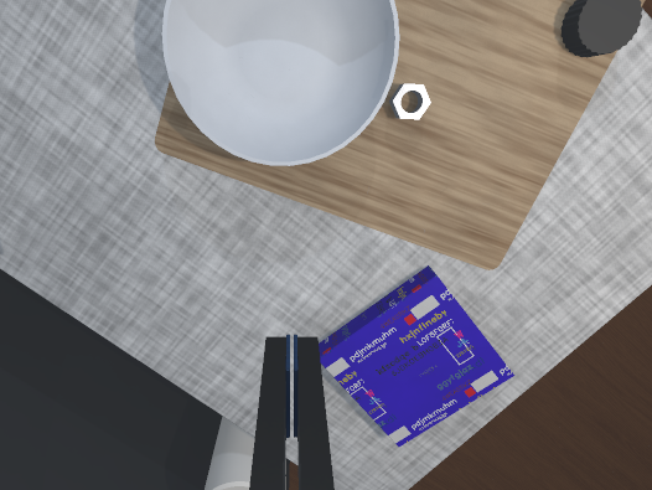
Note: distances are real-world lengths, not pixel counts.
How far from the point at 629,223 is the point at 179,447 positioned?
586mm

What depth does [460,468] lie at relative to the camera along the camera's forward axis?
1610mm

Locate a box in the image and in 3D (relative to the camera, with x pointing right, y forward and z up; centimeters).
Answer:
(413, 359), at (7.7, 37.7, -10.2)

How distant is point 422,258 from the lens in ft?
1.222

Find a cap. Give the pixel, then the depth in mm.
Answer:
(601, 21), 301 mm

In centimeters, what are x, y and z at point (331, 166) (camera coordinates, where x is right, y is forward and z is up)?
(0.4, 34.0, 6.6)

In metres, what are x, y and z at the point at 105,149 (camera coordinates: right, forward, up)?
(-0.182, 0.323, 0.079)

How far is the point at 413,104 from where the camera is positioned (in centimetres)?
32.9

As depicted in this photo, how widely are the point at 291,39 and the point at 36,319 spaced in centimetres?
51.9

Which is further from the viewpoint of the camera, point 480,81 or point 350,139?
point 480,81

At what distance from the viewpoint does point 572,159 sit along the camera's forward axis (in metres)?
0.352

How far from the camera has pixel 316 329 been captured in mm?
389

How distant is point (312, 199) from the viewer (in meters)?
0.348

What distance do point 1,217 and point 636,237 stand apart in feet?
1.820

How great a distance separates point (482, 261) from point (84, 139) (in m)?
0.356

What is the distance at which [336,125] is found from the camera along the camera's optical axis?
0.309 metres

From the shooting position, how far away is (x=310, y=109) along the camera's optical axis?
31.9 centimetres

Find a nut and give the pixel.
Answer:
(420, 106)

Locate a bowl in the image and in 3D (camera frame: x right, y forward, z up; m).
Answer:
(280, 44), at (-0.035, 0.304, 0.153)
